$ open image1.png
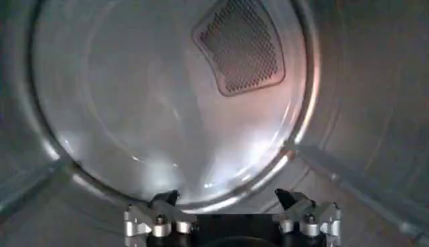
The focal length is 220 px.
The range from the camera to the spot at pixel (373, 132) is 40.4cm.
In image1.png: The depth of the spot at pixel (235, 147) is 57.1cm.
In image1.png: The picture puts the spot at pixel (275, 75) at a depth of 53.5cm.
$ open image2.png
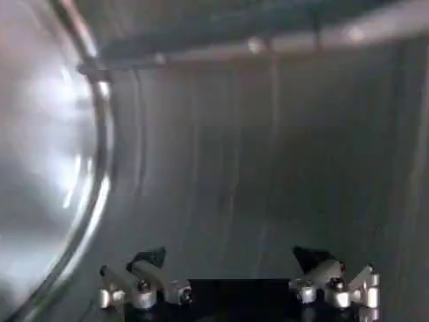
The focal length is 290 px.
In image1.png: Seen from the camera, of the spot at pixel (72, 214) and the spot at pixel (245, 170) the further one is the spot at pixel (245, 170).
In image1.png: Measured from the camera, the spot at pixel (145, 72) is 51.0cm away.
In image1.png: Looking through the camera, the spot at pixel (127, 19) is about 47.1cm away.
